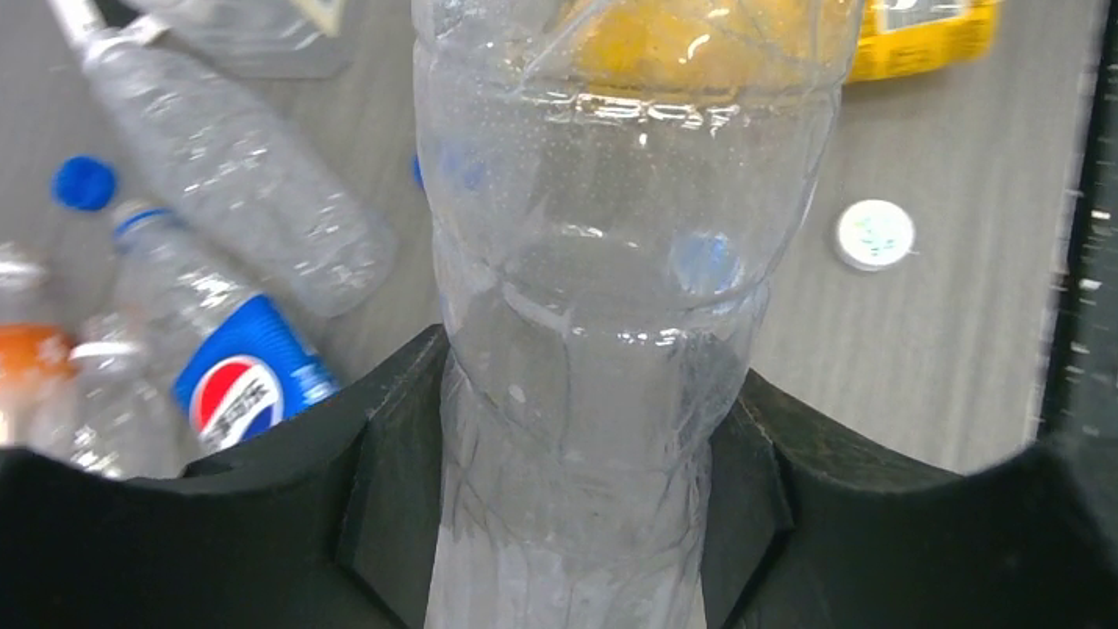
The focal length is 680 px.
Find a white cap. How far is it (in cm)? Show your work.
Position in the image: (873, 232)
Edges: (837, 236), (913, 236)
Size in pixels = 913 - 837 = 76 px
Physical size ≈ 3.2 cm
Depth = focal length * physical size / size in pixels = 680 * 3.2 / 76 = 28.6 cm
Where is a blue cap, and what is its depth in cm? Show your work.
Position in the image: (86, 177)
Edges: (55, 173), (114, 193)
Size in pixels = sqrt((114 - 55)^2 + (193 - 173)^2) = 62 px
Physical size ≈ 3.3 cm
Depth = focal length * physical size / size in pixels = 680 * 3.3 / 62 = 36.2 cm
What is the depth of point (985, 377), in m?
0.283
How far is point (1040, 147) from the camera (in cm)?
29.8
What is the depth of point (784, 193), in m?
0.081
